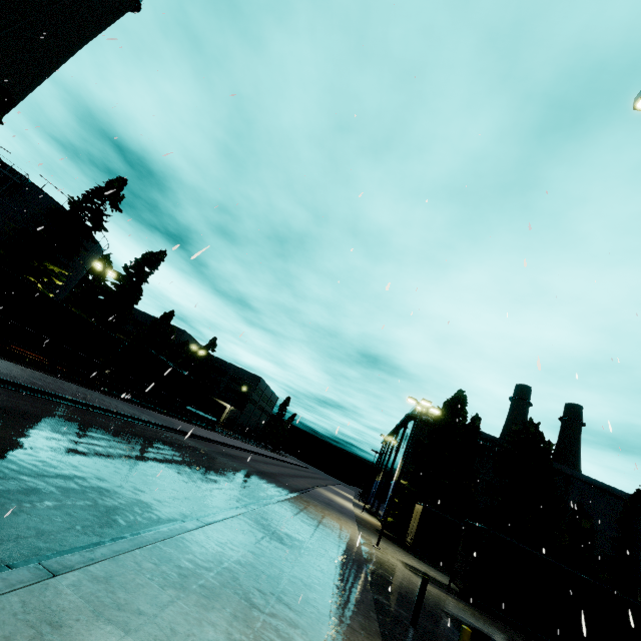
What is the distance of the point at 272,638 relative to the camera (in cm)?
527

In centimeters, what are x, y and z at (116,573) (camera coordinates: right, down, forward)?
(-312, 387, 490)

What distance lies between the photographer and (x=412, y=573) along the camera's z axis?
18.1 meters

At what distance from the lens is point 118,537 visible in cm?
637

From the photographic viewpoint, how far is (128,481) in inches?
395

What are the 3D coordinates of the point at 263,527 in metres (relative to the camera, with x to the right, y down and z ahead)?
(-2.02, 7.38, 11.44)

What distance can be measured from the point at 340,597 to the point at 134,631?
6.40 metres

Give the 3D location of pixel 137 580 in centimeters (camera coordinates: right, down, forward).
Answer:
(-285, 405, 499)

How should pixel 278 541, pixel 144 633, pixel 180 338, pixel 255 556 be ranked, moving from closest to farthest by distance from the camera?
pixel 144 633 < pixel 255 556 < pixel 278 541 < pixel 180 338

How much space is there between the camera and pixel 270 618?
5.84 metres

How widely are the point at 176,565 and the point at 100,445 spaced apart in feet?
28.3

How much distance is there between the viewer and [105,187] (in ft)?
107

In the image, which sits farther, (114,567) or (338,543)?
(338,543)

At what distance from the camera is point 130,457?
42.1ft

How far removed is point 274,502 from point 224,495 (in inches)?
146

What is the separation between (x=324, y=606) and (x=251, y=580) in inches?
77.2

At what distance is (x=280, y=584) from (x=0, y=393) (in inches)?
512

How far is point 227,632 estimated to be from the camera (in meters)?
4.86

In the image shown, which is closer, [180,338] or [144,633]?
[144,633]

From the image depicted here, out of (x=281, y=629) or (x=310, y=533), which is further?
(x=310, y=533)

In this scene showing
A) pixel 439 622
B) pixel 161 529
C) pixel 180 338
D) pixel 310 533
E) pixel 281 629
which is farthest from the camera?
pixel 180 338

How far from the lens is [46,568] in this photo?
4.25 metres

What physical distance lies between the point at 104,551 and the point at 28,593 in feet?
5.28
